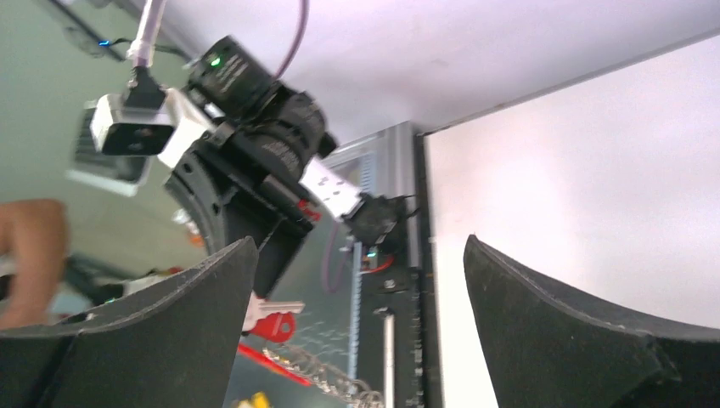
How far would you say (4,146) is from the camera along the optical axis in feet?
4.250

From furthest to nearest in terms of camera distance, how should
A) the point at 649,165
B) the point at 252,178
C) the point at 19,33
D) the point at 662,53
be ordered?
the point at 19,33 > the point at 662,53 > the point at 649,165 > the point at 252,178

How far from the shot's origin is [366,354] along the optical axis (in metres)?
0.622

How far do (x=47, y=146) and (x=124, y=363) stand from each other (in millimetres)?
1665

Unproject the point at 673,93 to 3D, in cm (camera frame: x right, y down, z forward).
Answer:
(49.7, -17.8, 58.0)

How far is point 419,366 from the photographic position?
57.0cm

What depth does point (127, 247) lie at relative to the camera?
2020 mm

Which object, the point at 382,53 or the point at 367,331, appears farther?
the point at 382,53

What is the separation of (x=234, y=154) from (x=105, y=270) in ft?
6.968

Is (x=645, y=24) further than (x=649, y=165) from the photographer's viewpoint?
Yes

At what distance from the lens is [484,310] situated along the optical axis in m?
0.125

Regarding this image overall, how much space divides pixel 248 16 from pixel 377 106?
1.046ft

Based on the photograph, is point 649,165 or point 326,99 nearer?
point 649,165

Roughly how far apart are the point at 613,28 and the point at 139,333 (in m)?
0.834

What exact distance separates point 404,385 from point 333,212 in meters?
0.292

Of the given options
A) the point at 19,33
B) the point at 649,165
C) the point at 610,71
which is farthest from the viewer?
the point at 19,33

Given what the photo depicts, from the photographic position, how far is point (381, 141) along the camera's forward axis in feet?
2.874

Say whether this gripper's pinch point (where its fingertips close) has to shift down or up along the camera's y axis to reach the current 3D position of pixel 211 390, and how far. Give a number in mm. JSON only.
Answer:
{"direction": "down", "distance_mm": 37}

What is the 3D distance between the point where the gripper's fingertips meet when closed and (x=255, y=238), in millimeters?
125

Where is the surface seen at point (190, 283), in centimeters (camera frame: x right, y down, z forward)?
(-4.5, 2.1, 9.6)

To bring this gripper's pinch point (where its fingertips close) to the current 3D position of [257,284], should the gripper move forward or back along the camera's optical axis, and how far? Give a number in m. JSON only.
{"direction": "forward", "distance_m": 0.088}

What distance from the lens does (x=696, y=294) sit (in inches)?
17.58

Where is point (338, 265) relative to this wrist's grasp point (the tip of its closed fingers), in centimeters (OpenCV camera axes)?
(-4.9, 10.9, 60.2)

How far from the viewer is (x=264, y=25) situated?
2.216 feet

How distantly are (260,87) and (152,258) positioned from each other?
2183 mm

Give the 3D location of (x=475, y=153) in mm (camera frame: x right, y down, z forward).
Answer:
(221, -100, 723)

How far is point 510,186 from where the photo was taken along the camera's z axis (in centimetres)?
64.7
